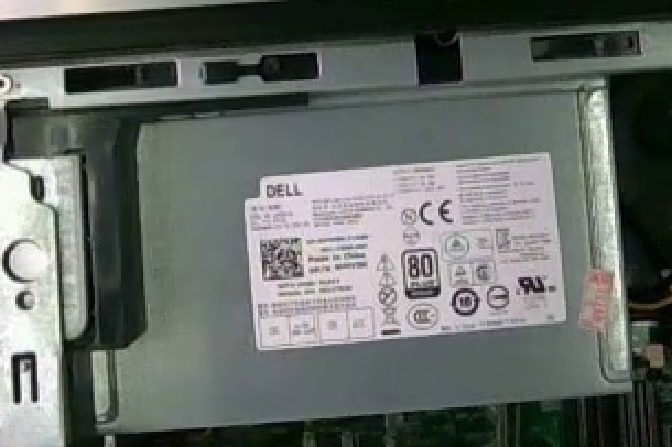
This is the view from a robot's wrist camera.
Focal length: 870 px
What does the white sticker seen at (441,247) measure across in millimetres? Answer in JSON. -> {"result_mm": 42}
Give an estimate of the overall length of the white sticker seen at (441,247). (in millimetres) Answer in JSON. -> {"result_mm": 76}
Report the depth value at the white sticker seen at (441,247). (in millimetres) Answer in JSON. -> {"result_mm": 216}
